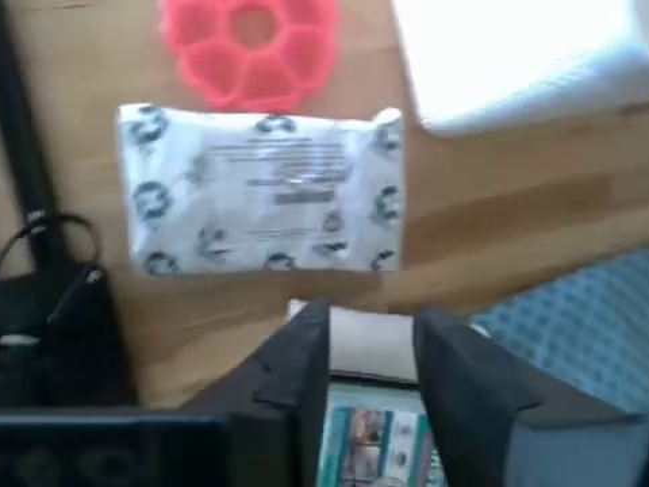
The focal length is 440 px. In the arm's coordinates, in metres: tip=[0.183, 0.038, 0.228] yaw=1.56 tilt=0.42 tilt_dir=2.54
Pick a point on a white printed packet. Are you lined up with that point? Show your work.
White printed packet: pixel (262, 187)
Spot straight below the gripper: (277, 271)
Error right in the picture ≈ -0.016 m
Error up in the picture ≈ 0.058 m
Picture right, in the arm's axes = (cos(yaw), sin(yaw)) = (cos(1.56), sin(1.56)) = (0.011, 1.000)
Picture up, in the arm's axes = (-sin(yaw), cos(yaw)) = (-1.000, 0.011)
Move = error right · picture right + error up · picture up = -0.016 · (0.011, 1.000) + 0.058 · (-1.000, 0.011) = (-0.058, -0.015) m
Goal = tip + move = (0.183, 0.038) + (-0.058, -0.015) = (0.125, 0.023) m
Distance to move = √((-0.058)² + (-0.015)²) = 0.060 m
Lined up (within 0.02 m)? 0.060 ≥ 0.02, so no
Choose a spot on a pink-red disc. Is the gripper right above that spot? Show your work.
Pink-red disc: pixel (250, 37)
Spot straight below the gripper: (277, 271)
Error right in the picture ≈ -0.022 m
Error up in the picture ≈ 0.170 m
Picture right, in the arm's axes = (cos(yaw), sin(yaw)) = (cos(1.56), sin(1.56)) = (0.011, 1.000)
Picture up, in the arm's axes = (-sin(yaw), cos(yaw)) = (-1.000, 0.011)
Move = error right · picture right + error up · picture up = -0.022 · (0.011, 1.000) + 0.170 · (-1.000, 0.011) = (-0.170, -0.020) m
Goal = tip + move = (0.183, 0.038) + (-0.170, -0.020) = (0.013, 0.018) m
Distance to move = √((-0.170)² + (-0.020)²) = 0.171 m
Lined up (within 0.02 m)? 0.171 ≥ 0.02, so no
